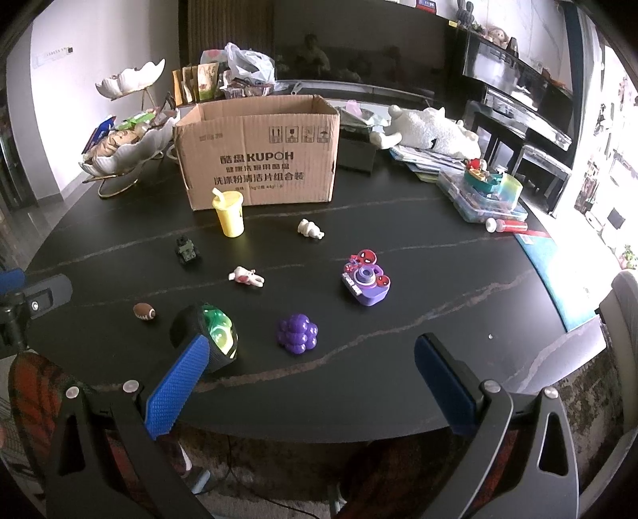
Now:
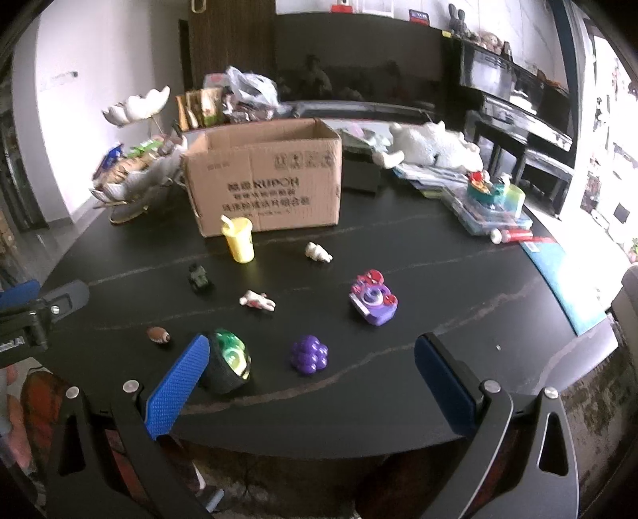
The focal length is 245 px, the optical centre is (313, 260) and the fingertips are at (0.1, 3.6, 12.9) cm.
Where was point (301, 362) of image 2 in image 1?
[290, 342]
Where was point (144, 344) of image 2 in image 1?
[131, 323]
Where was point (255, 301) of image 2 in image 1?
[243, 277]
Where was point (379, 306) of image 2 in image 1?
[371, 286]
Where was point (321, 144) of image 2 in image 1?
[318, 119]
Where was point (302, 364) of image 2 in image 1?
[291, 343]
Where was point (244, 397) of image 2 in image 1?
[231, 377]
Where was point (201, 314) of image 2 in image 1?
[189, 289]
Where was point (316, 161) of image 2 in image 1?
[313, 136]
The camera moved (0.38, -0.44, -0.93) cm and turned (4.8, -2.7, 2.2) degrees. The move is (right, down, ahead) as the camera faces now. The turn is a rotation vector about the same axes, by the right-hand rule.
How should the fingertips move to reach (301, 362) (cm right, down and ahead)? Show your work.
Match in image 1: (290, 342)
Lens distortion: small
Corrected for the turn = (290, 342) rotated by (-4.8, 2.7, -2.2) degrees = (305, 366)
Disparity in x = 305 - 301 = 4 px, too small to triangulate
Depth ~ 22.2 cm
Right of the camera ~ -1.2 cm
Down from the camera ~ 9.9 cm
From the fingertips = (right, down, depth) - fingertips = (-1.2, 9.9, 22.2) - (0.1, 3.6, 12.9) = (-1.3, 6.3, 9.3) cm
Between the fingers? no
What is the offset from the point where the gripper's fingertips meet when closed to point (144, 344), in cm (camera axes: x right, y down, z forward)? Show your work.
Match in image 1: (131, 323)
Lens distortion: too large to triangulate
Depth ~ 24.0 cm
Right of the camera ~ -21.0 cm
Down from the camera ~ 10.5 cm
From the fingertips = (right, down, depth) - fingertips = (-21.0, 10.5, 24.0) - (0.1, 3.6, 12.9) = (-21.1, 6.9, 11.1) cm
Between the fingers? no
